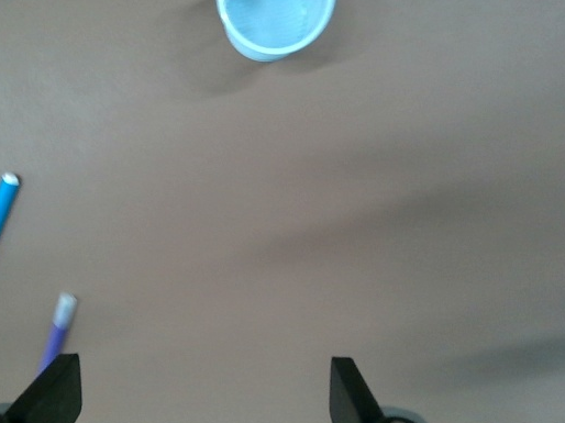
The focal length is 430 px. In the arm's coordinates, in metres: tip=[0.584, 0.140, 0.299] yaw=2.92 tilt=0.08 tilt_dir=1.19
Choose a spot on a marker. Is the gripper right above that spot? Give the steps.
Marker: pixel (9, 185)
Where the gripper would land: (229, 211)
Offset right in the image ≈ -0.231 m
Offset up in the image ≈ 0.033 m
Image right, in the arm's axes = (cos(yaw), sin(yaw)) = (cos(2.92), sin(2.92)) = (-0.976, 0.220)
Image up, in the arm's axes = (-sin(yaw), cos(yaw)) = (-0.220, -0.976)
Move = offset right × image right + offset up × image up = -0.231 × (-0.976, 0.220) + 0.033 × (-0.220, -0.976) = (0.218, -0.083) m
Target = tip + move = (0.584, 0.140) + (0.218, -0.083) = (0.802, 0.057) m
Length of the move = √(0.218² + (-0.083)²) = 0.233 m
Lined up (within 0.02 m)? 0.233 ≥ 0.02, so no
